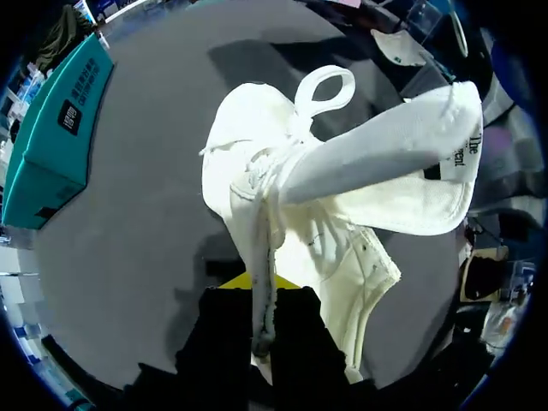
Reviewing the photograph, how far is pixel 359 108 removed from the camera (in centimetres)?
23.0

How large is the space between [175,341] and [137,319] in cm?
6.1

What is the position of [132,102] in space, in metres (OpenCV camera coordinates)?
(-0.236, -0.179, 0.214)

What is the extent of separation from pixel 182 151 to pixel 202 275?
0.491 ft

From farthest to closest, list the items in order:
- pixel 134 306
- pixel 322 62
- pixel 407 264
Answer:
pixel 322 62 > pixel 407 264 > pixel 134 306

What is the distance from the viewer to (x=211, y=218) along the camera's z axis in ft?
0.625

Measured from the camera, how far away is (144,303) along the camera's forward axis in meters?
0.166

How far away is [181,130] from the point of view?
20.7 cm

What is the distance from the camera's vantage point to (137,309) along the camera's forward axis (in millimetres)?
163

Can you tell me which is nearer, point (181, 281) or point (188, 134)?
point (181, 281)

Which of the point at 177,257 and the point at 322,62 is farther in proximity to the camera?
the point at 322,62

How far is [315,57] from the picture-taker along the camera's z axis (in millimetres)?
248

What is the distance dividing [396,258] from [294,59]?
14.10 inches

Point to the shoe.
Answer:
(283,188)

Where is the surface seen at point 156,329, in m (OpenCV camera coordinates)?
(-0.144, 0.163, 0.160)

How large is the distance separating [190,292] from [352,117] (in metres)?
0.316

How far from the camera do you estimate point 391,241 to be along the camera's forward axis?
197 mm

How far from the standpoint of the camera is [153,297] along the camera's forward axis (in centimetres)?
16.9
